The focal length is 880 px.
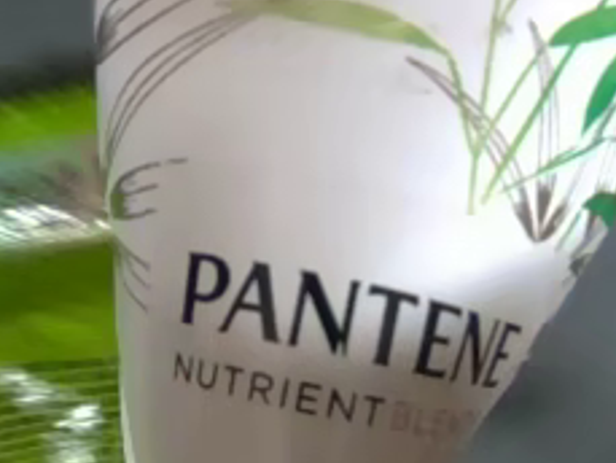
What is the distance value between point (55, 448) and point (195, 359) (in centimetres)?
7.9

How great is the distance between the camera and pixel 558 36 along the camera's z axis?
7.2 centimetres

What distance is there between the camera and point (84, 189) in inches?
5.43

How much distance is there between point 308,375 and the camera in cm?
6.8

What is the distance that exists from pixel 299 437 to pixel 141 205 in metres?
0.02

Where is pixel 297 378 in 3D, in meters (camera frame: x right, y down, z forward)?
(-0.001, 0.011, 0.068)

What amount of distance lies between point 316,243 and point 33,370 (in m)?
0.08

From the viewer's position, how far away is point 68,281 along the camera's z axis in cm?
13.6

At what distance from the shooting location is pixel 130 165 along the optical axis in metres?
0.07

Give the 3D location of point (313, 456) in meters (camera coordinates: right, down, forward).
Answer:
(0.000, 0.018, 0.068)

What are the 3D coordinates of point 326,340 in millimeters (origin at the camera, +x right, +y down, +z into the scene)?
(1, 8, 68)

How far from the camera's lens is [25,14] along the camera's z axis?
144mm

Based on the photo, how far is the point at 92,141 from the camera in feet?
0.45

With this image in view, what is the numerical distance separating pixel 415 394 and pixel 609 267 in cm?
8.9

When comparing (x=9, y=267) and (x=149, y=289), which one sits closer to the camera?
(x=149, y=289)

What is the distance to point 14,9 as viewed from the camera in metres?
0.14

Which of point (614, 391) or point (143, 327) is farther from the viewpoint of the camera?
point (614, 391)

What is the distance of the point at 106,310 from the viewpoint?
0.14m

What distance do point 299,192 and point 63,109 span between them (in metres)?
0.08
